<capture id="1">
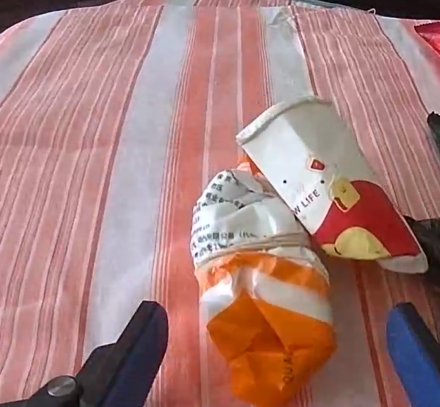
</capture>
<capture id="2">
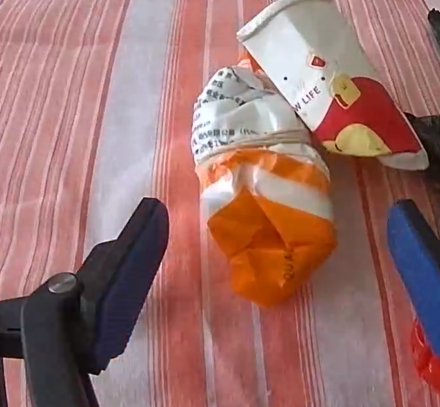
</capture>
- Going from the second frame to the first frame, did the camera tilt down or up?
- Up.
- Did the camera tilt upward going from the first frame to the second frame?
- No.
